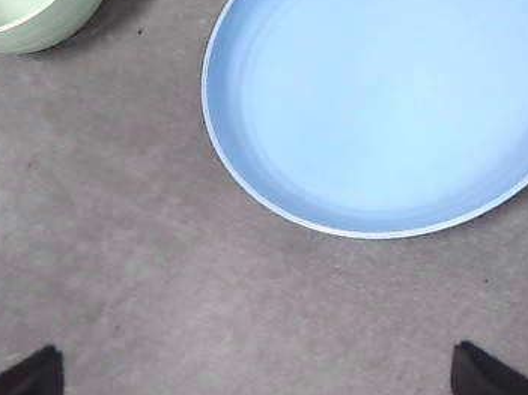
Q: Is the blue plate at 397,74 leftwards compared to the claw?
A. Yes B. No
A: B.
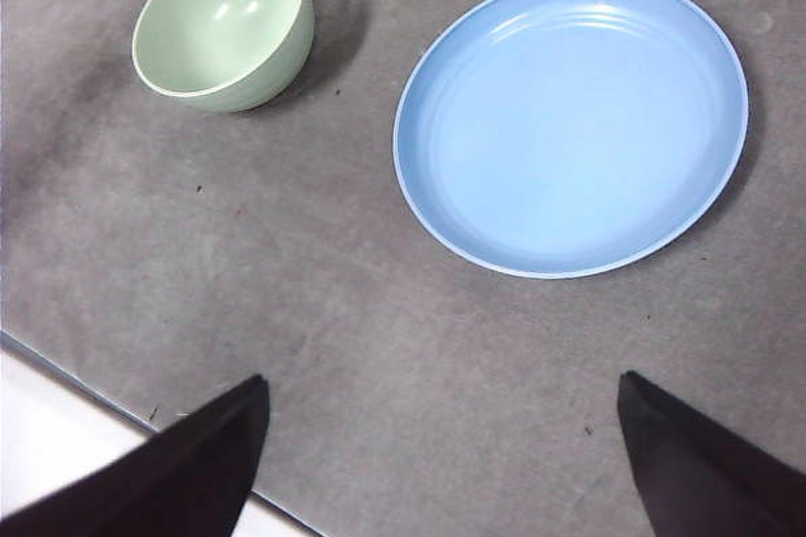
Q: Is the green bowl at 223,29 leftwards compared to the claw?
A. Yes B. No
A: A.
